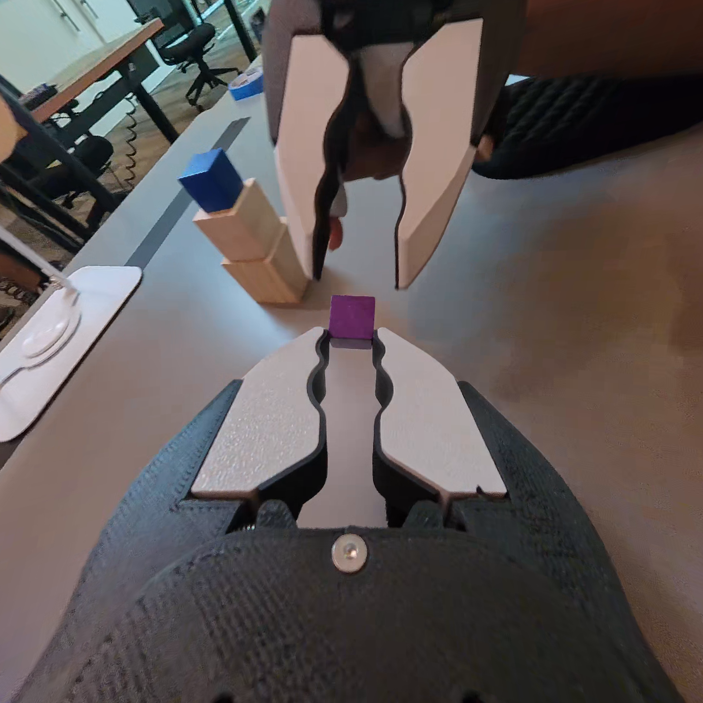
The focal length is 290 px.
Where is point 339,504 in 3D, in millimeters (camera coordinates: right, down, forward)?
(-7, 90, 173)

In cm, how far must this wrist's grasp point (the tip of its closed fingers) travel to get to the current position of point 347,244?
16.7

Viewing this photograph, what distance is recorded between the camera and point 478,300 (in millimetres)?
210

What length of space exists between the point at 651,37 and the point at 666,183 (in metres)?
0.090

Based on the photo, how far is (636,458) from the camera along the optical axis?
0.142 m

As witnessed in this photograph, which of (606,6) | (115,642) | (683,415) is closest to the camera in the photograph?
(115,642)

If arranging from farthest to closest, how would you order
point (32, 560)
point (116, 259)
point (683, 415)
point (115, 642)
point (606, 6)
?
point (116, 259)
point (32, 560)
point (606, 6)
point (683, 415)
point (115, 642)

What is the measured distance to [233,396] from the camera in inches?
3.47

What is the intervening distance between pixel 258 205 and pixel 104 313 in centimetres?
27.1

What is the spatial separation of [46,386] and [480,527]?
430 millimetres

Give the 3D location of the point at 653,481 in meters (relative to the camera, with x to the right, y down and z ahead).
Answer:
(0.139, 0.060, 0.136)

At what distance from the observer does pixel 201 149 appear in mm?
529

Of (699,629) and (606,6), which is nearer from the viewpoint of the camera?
(699,629)

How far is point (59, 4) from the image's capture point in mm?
3297

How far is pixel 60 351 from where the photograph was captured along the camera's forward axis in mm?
336

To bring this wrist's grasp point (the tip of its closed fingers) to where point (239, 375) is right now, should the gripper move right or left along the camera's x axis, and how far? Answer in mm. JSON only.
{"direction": "left", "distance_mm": 92}

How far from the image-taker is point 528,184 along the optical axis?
248mm

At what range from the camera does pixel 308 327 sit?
0.247 metres

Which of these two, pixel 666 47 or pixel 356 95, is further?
pixel 666 47

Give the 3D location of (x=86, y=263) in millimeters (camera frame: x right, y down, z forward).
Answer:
(-397, -132, 442)

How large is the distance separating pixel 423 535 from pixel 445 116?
5.23 inches

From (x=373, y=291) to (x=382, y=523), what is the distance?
0.544ft

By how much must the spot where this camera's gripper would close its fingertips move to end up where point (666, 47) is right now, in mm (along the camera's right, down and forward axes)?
(207, -191, 50)

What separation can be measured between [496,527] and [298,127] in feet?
0.494

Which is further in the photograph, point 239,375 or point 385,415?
point 239,375

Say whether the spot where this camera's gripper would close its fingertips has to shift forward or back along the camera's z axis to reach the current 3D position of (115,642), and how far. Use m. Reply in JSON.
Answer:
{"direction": "back", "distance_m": 0.104}

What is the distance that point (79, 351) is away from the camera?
0.326 m
